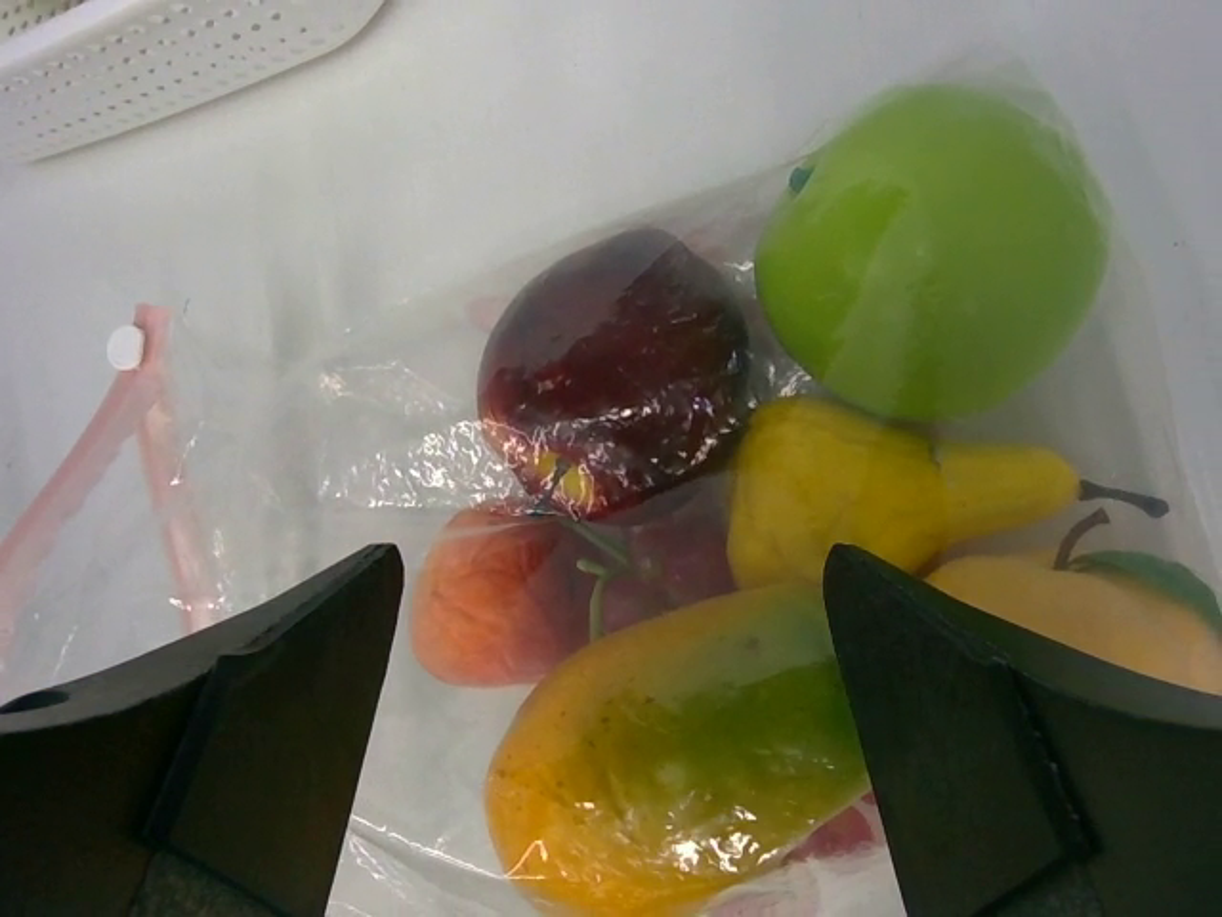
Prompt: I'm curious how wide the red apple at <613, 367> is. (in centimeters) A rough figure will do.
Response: About 8 centimeters.

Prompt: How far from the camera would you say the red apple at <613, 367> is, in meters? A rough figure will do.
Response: About 0.19 meters.

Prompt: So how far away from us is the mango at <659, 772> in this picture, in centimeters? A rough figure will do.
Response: About 15 centimeters.

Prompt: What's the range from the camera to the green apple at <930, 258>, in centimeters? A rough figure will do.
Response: About 16 centimeters.

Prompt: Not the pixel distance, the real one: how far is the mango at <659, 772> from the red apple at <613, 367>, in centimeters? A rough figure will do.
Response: About 10 centimeters.

